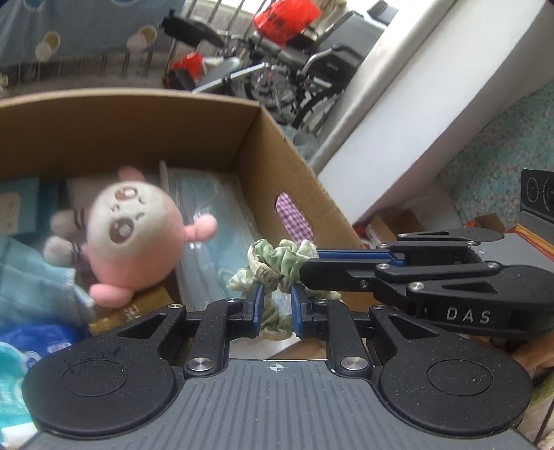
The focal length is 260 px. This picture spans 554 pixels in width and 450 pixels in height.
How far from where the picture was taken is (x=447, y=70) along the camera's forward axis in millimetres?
596

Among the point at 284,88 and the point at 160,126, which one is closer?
the point at 160,126

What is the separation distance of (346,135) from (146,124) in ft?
2.93

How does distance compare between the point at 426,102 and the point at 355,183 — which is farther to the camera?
the point at 355,183

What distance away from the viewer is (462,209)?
1.02m

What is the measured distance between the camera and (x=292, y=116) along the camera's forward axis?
1.13m

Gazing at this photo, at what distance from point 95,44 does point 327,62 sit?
3.976 ft

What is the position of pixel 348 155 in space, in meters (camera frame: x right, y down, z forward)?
(0.273, -0.290, 0.979)

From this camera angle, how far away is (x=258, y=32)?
973 millimetres

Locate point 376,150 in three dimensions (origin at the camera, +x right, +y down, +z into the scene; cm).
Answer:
(35.6, -29.1, 88.0)

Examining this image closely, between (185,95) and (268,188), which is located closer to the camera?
(185,95)

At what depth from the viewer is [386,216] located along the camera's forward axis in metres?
1.05

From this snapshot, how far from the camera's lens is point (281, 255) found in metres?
0.15

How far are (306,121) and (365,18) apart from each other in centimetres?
79.7

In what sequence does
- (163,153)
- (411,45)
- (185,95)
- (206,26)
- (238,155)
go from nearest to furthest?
(185,95), (163,153), (238,155), (411,45), (206,26)

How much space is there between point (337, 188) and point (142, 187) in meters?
0.95

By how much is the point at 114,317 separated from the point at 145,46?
1.55 meters

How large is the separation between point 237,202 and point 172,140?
4.04 inches

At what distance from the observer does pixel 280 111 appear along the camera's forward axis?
3.646ft

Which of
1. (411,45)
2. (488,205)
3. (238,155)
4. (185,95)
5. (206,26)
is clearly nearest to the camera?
(185,95)

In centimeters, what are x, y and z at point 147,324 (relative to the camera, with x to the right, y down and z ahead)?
(-4.8, 3.5, 8.1)

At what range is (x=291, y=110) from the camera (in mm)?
1103

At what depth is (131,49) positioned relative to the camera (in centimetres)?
101.0
